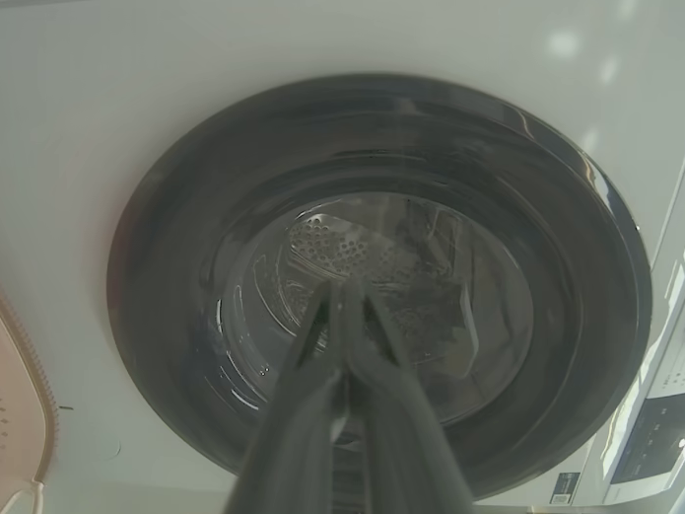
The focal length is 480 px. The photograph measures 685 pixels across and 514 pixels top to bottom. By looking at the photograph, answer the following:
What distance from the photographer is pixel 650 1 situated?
30.9 centimetres

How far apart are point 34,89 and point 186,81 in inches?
5.14

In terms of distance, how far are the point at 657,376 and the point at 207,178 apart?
47.9cm

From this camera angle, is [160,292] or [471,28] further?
[160,292]

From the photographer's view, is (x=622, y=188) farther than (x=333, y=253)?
No

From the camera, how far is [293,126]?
0.345 meters

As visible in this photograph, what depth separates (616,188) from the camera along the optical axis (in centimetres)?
34.6

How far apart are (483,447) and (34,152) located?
0.502 metres

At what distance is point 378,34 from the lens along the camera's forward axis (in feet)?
1.089

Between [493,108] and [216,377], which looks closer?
[493,108]

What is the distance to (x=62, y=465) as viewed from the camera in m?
0.682

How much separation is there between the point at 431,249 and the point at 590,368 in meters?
0.176

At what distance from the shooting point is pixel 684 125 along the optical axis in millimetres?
352

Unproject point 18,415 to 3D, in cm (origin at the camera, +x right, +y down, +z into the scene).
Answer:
(-33.3, 16.4, 49.4)

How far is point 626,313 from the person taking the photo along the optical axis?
383mm

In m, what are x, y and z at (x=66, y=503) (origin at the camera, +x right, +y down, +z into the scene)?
(-0.417, 0.374, 0.724)

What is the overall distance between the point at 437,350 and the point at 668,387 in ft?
0.806

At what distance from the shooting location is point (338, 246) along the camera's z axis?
48.2cm

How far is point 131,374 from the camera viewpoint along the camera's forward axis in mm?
478

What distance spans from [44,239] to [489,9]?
433 mm

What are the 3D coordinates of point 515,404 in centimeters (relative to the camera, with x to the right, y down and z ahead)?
(17.2, 14.6, 46.9)
